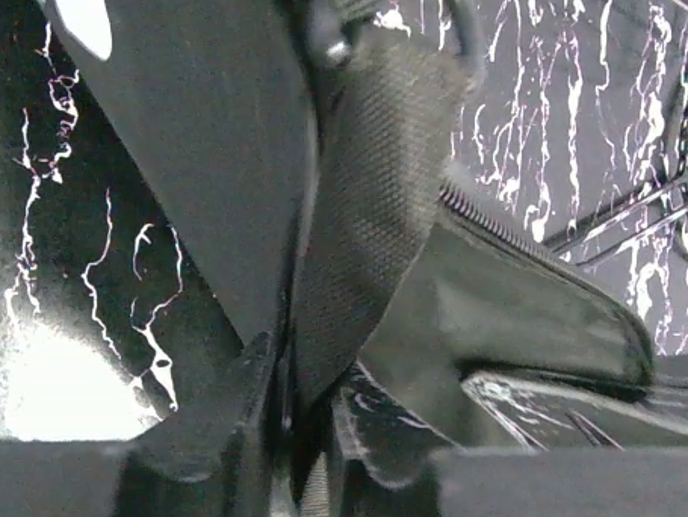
<question>I need to know which is nearer the camera, the point at [579, 207] or the point at [147, 437].</question>
<answer>The point at [147, 437], I think.</answer>
<question>So which is further, the point at [50, 478] or the point at [578, 171]?</question>
<answer>The point at [578, 171], by depth.</answer>
<question>Not the pixel distance, the real one: how far is the point at [147, 437] from the point at [578, 171]?</question>
<answer>Somewhere around 0.471 m.</answer>
<question>Need the closer of the point at [623, 381] and the point at [413, 171] to the camera.</question>
<answer>The point at [413, 171] is nearer.</answer>
